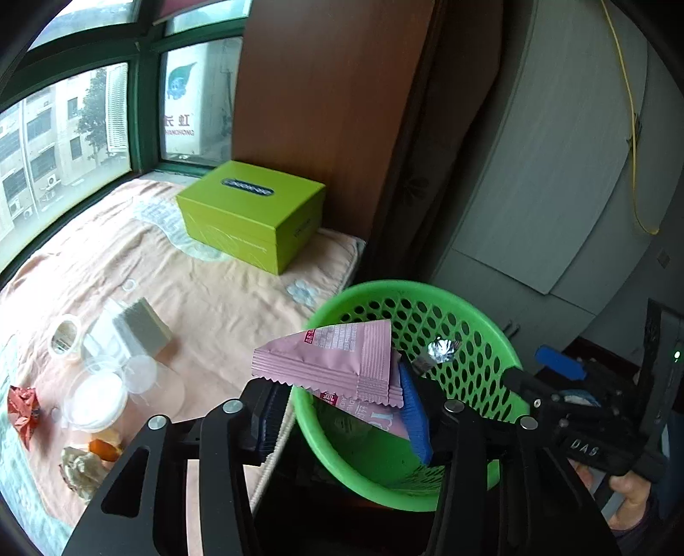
Question: the depth at pixel column 355, row 452 in inches? No need to be exact.
Answer: 15in

Question: Give me the depth of pixel column 231, row 373. (in inches) No need to be exact.
Answer: 10in

Question: So how far is pixel column 355, row 452 from pixel column 231, row 373 in inches? No need to be exact.
Answer: 10in

Question: Is pixel column 364, row 264 at a shallower depth than pixel column 437, row 392?
Answer: No

Question: I want to know how far pixel column 394, row 197 is from pixel column 364, row 264. (in inches) No need to be exact.
Answer: 13in

Question: distance camera pixel column 539, row 216
(in inches) No need to be exact.
Answer: 20in

Question: Give an estimate of the distance between pixel column 437, row 392 and pixel column 318, row 174. (in inches) No need to be exact.
Answer: 16in

Question: I need to know which of pixel column 394, row 197 and pixel column 318, row 174 is farther from the camera.
Answer: Pixel column 394, row 197

